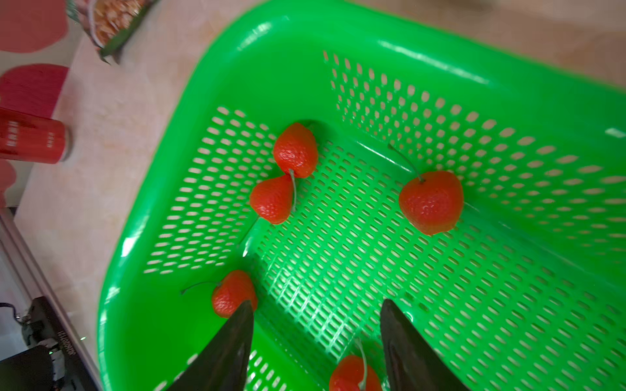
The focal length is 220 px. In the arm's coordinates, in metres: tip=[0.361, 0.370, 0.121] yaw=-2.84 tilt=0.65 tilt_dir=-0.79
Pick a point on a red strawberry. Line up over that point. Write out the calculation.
Red strawberry: at (431, 200)
Where the gripper would land: (352, 266)
Gap right in the image ≈ 0.059 m
Gap up in the image ≈ 0.051 m
Image right, in the arm's axes = (cos(yaw), sin(yaw)) = (cos(-2.84), sin(-2.84)) = (-0.955, -0.297)
Image up, in the arm's axes = (-sin(yaw), cos(yaw)) = (0.297, -0.955)
Move = gap right * image right + gap up * image up = 0.059 * (-0.955, -0.297) + 0.051 * (0.297, -0.955) = (-0.041, -0.066) m
Target = tip + move = (0.361, 0.370) + (-0.041, -0.066) = (0.320, 0.304) m
Distance to move = sqrt((-0.041)^2 + (-0.066)^2) = 0.078 m
Already lined up (within 0.02 m)? 0.078 >= 0.02, so no
